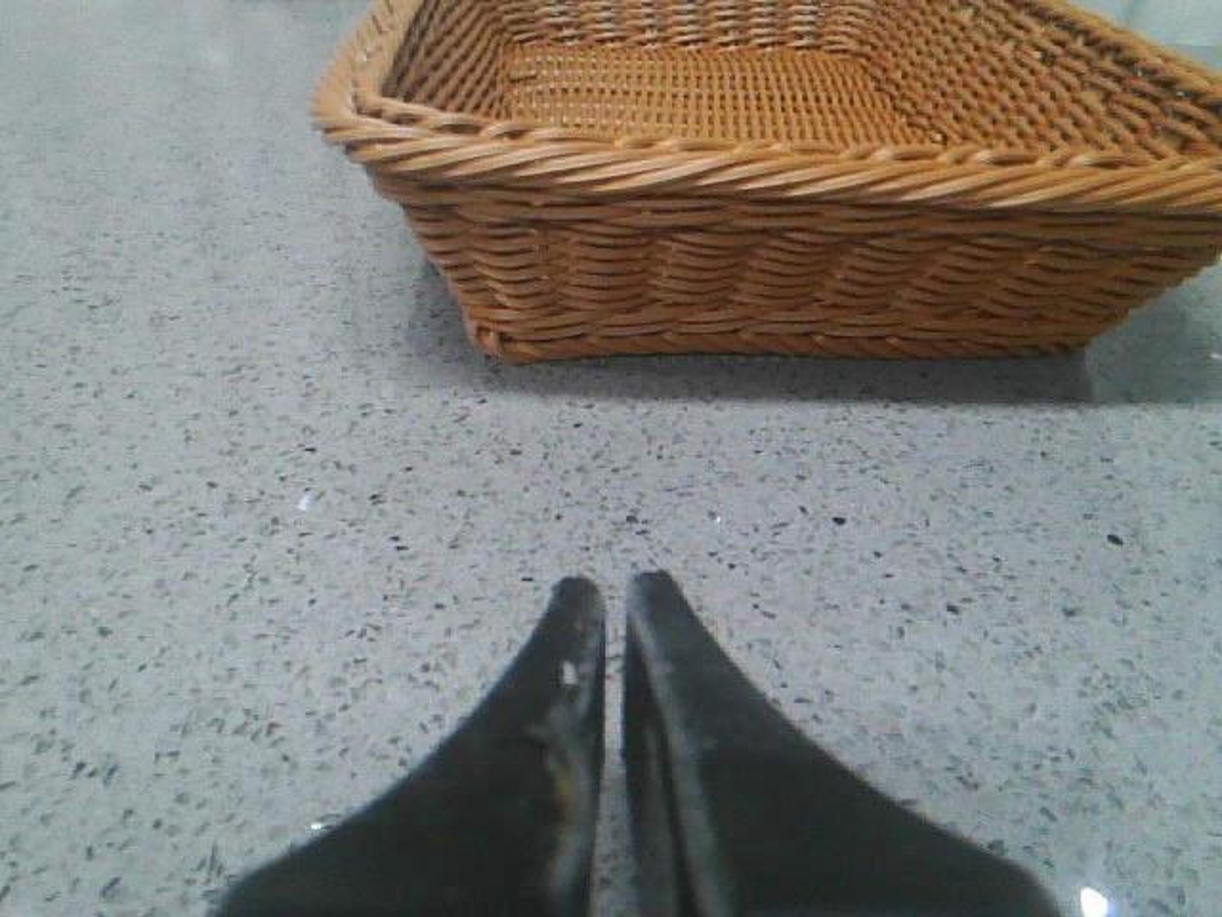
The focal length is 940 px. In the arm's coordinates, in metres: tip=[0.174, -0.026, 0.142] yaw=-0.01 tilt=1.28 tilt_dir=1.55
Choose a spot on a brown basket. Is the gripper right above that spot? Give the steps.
Brown basket: at (802, 213)
Going straight down, the gripper lands at: (582, 852)
Error right in the image: about 0.040 m
Error up in the image: about 0.114 m
Image right, in the arm's axes = (cos(yaw), sin(yaw)) = (cos(-0.01), sin(-0.01)) = (1.000, -0.010)
Image up, in the arm's axes = (-sin(yaw), cos(yaw)) = (0.010, 1.000)
Move = error right * image right + error up * image up = 0.040 * (1.000, -0.010) + 0.114 * (0.010, 1.000) = (0.041, 0.114) m
Target = tip + move = (0.174, -0.026) + (0.041, 0.114) = (0.215, 0.088) m
Length of the move = sqrt(0.041^2 + 0.114^2) = 0.121 m
Lined up (within 0.02 m)? 0.121 >= 0.02, so no
